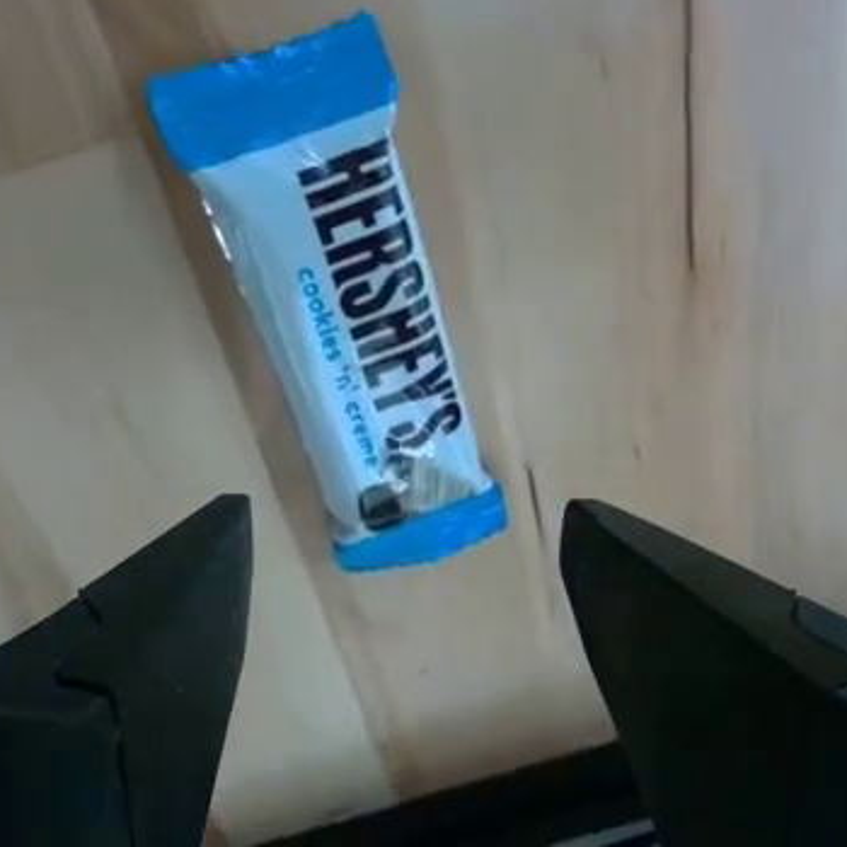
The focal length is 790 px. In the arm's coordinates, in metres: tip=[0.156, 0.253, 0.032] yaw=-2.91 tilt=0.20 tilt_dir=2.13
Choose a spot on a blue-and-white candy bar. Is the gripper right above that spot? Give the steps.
Blue-and-white candy bar: at (340, 315)
Where the gripper would land: (409, 427)
Error right in the image ≈ -0.011 m
Error up in the image ≈ 0.021 m
Image right, in the arm's axes = (cos(yaw), sin(yaw)) = (cos(-2.91), sin(-2.91)) = (-0.973, -0.230)
Image up, in the arm's axes = (-sin(yaw), cos(yaw)) = (0.230, -0.973)
Move = error right * image right + error up * image up = -0.011 * (-0.973, -0.230) + 0.021 * (0.230, -0.973) = (0.016, -0.018) m
Target = tip + move = (0.156, 0.253) + (0.016, -0.018) = (0.172, 0.235) m
Length of the move = sqrt(0.016^2 + (-0.018)^2) = 0.024 m
Lined up (within 0.02 m)? 0.024 >= 0.02, so no
